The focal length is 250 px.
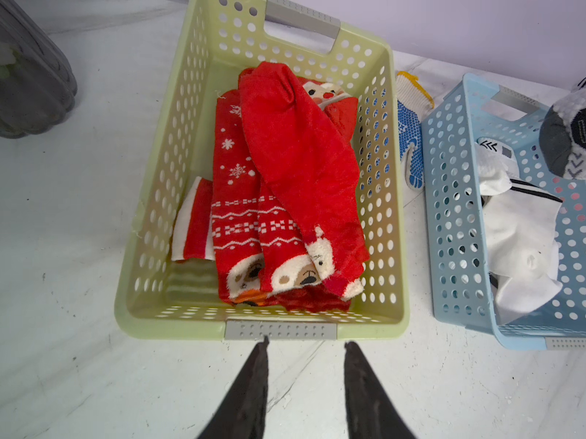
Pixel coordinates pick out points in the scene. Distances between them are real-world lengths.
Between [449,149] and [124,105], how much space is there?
14.80 inches

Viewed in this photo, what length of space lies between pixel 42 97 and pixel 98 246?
4.94 inches

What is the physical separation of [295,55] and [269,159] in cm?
15.1

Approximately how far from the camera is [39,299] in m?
0.22

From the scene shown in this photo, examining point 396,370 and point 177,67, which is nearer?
point 177,67

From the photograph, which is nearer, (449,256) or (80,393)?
(80,393)

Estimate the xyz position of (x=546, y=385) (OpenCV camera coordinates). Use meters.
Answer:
(0.341, 0.209, 0.310)

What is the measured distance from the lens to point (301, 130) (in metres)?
0.22

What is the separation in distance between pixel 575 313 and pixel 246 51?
521mm

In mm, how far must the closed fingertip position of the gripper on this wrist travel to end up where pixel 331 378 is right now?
188

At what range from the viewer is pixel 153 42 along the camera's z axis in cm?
29.5

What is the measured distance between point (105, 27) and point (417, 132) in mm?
403

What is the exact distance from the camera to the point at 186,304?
0.763 ft

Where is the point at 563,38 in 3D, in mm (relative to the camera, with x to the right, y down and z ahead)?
(500, -313, 415)

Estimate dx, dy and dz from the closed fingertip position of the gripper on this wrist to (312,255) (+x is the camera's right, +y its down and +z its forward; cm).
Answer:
(1.0, -2.1, 11.1)

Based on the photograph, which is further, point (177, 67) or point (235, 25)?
point (235, 25)

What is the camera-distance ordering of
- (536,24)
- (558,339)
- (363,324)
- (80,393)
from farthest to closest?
(536,24)
(558,339)
(80,393)
(363,324)

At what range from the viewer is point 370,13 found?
0.37m

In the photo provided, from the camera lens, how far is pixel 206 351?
0.762ft

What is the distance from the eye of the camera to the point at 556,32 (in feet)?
1.32

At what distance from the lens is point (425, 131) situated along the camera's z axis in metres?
0.35

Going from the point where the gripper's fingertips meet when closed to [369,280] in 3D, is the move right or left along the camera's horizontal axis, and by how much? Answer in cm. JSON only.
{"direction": "right", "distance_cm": 7.2}

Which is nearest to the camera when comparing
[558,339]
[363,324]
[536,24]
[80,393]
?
[363,324]

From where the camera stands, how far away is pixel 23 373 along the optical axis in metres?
0.20

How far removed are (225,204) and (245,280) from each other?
67 mm

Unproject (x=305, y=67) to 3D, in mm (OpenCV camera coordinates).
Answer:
(16, -177, 303)

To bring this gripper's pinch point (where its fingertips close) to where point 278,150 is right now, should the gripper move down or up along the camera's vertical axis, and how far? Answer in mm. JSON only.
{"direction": "up", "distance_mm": 107}
